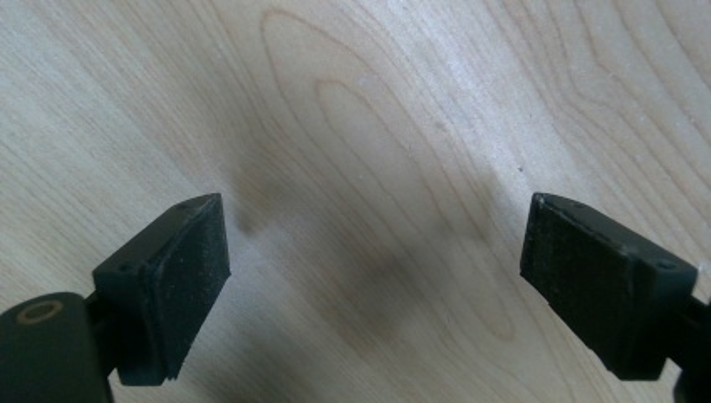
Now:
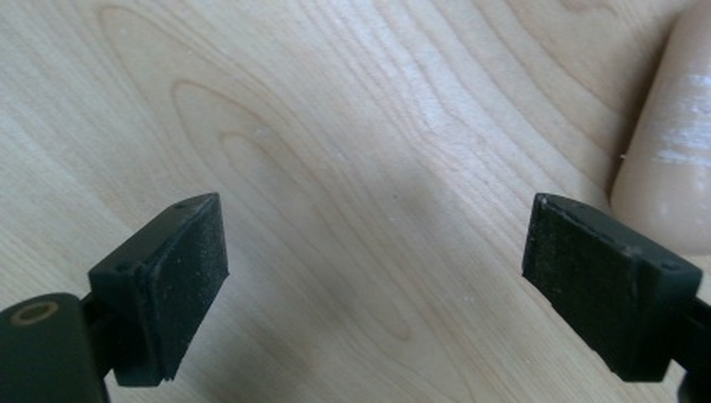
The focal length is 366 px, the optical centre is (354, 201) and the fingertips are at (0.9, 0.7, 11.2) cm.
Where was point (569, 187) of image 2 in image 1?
out of view
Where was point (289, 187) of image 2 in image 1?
[393, 151]
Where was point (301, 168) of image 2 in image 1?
[410, 129]
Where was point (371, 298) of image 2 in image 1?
[475, 289]
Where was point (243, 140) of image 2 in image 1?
[344, 90]
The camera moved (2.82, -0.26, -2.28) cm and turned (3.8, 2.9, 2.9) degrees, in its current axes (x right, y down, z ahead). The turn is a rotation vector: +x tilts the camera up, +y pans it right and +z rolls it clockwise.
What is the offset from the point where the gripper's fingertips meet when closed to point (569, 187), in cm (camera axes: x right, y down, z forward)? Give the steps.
Same point in image 1: out of view, so can't triangulate
Estimated depth ~ 13.9 cm
Right of the camera = (x - centre x) * depth / focal length = (569 - 354) * 13.9 / 366 = 8.2 cm
Down from the camera = (y - centre y) * depth / focal length = (187 - 201) * 13.9 / 366 = -0.5 cm
From the fingertips = (right, down, depth) - fingertips = (8.2, -0.5, 13.9) - (0.9, 0.7, 11.2) = (7.3, -1.2, 2.7) cm
Between the fingers? no
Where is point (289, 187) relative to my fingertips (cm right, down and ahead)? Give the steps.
Same point in image 1: (393, 151)
Lens distortion: small
Without the rotation = (393, 151) rotated by (-3.8, -2.9, -2.9) degrees = (372, 174)
Disparity in x = 372 - 289 = 83 px
Pixels from centre = 372 - 354 = 18 px
Depth = (focal length * move right - pixels from centre * move ahead) / disparity = (366 * 2.82 - 18 * (-2.28)) / 83 = (1032.12 - (-41.04)) / 83 = 1073.16 / 83 = 12.9 cm
Right of the camera = (x - centre x) * depth / focal length = (289 - 354) * 12.9 / 366 = -2.3 cm
Down from the camera = (y - centre y) * depth / focal length = (187 - 201) * 12.9 / 366 = -0.5 cm
From the fingertips = (right, down, depth) - fingertips = (-2.3, -0.5, 12.9) - (0.9, 0.7, 11.2) = (-3.2, -1.2, 1.7) cm
Between the fingers? no
